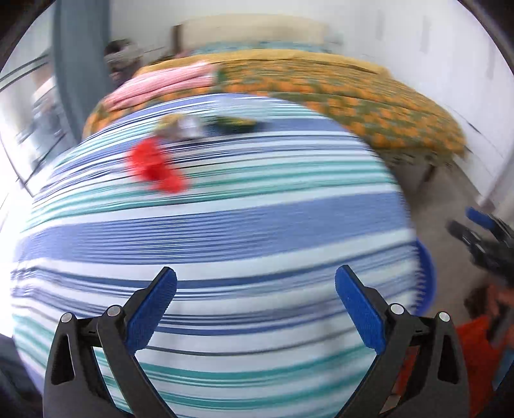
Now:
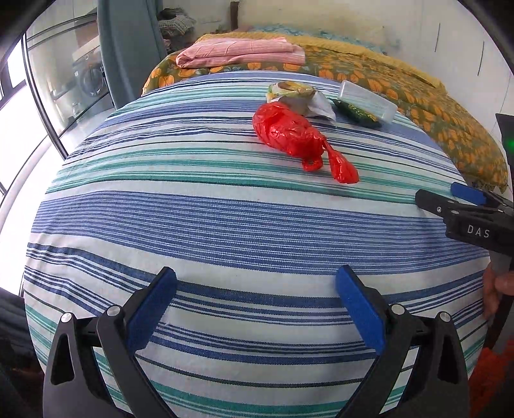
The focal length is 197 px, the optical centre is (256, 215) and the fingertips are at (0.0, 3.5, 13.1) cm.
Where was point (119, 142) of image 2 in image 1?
[61, 189]
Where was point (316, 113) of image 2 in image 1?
[182, 136]
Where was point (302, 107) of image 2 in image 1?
[173, 135]
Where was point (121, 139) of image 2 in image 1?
[62, 186]
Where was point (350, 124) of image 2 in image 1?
[225, 135]
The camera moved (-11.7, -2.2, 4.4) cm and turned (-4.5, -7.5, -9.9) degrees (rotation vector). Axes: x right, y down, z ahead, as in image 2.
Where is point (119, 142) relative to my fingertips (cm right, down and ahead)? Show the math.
In image 1: (61, 189)
Lens distortion: too large to triangulate
Depth: about 21.2 cm
Right of the camera: about -19.3 cm
Down from the camera: about -10.2 cm
Offset = (right, down, depth) - fingertips = (-19.3, -10.2, 21.2) - (0.0, 3.5, 13.1) = (-19.3, -13.7, 8.1) cm
Is that point where the fingertips would close? no
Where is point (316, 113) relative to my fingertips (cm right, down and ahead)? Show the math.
In image 1: (182, 136)
Lens distortion: too large to triangulate
Depth: about 21.3 cm
Right of the camera: about 7.5 cm
Down from the camera: about -12.6 cm
Offset = (right, down, depth) - fingertips = (7.5, -12.6, 21.3) - (0.0, 3.5, 13.1) = (7.5, -16.1, 8.2) cm
Is that point where the fingertips would close? no
